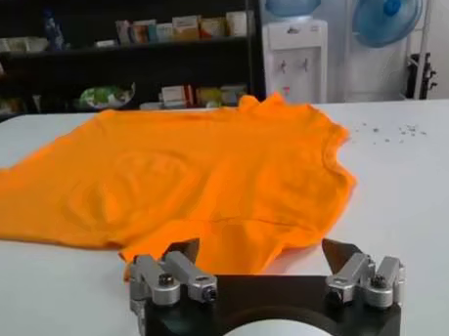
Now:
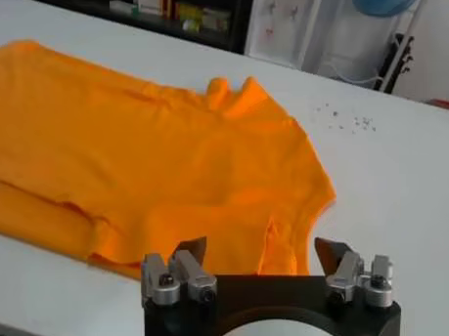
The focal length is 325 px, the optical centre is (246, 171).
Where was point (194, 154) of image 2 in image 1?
[241, 200]
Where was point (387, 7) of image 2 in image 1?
[393, 32]
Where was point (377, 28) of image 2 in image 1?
[389, 57]
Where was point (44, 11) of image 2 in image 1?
[83, 117]
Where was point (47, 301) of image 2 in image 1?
out of view
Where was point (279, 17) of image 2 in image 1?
[292, 73]
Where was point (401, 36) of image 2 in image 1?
[417, 56]
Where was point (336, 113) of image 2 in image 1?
[376, 129]
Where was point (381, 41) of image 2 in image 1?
[397, 67]
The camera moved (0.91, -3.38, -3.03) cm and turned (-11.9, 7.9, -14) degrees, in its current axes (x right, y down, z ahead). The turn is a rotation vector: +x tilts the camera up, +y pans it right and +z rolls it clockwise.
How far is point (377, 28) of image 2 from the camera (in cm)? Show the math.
In image 1: (389, 57)
Lens distortion: small
Corrected for the turn = (389, 57) rotated by (11.9, -7.9, 14) degrees = (380, 20)
Disparity in y = 20 − 28 = -8 px, too small to triangulate
Estimated depth ≈ 174.6 cm
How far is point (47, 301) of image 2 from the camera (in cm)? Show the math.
In image 1: out of view, so can't triangulate
Estimated depth ≈ 25.2 cm
